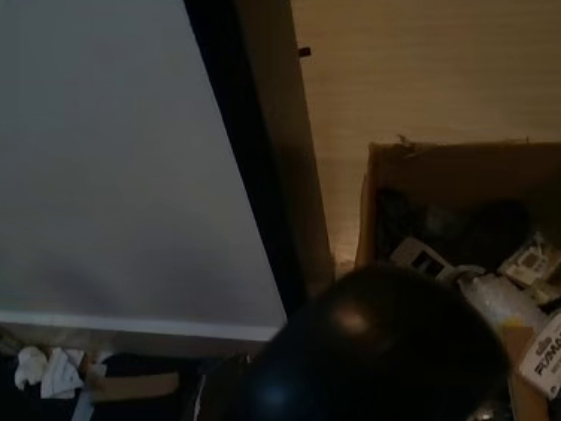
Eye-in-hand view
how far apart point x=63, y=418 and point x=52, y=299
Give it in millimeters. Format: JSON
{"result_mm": 185}
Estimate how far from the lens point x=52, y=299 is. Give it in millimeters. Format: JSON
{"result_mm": 765}
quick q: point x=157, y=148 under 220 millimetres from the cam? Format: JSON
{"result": false}
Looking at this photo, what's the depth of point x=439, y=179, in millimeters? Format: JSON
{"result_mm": 812}
